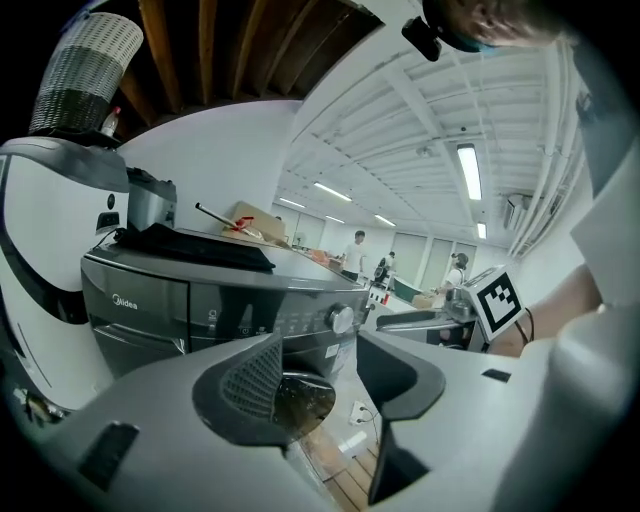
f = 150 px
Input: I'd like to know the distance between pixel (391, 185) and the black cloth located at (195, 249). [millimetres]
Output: It comes to 3799 millimeters.
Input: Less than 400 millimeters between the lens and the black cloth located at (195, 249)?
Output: Yes.
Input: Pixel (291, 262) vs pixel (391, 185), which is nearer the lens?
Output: Pixel (291, 262).
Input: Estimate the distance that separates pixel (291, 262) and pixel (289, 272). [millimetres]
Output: I'd say 130 millimeters.
